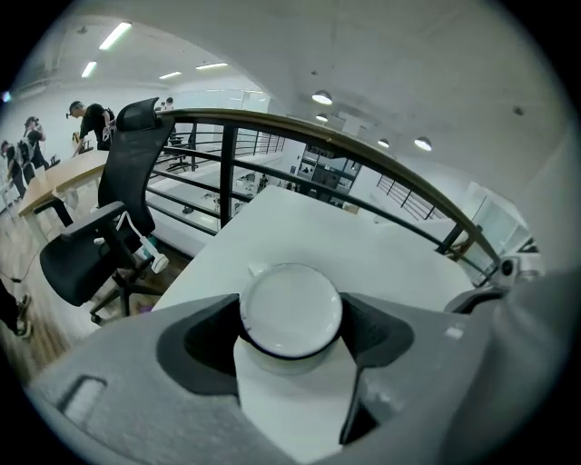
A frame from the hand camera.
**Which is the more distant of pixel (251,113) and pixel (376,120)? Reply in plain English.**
Comparing pixel (376,120) and pixel (251,113), the more distant object is pixel (376,120).

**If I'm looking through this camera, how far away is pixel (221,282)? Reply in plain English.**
From where the picture was taken, pixel (221,282) is about 17 cm away.

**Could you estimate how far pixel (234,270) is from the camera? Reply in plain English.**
Pixel (234,270) is at a depth of 20 cm.

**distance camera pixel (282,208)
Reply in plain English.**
Along the camera's viewing axis, pixel (282,208) is 38 cm out.

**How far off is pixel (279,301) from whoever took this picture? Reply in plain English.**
The range from the camera to pixel (279,301) is 8 cm.

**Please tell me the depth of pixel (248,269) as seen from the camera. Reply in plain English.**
The z-distance from the camera to pixel (248,269) is 21 cm.

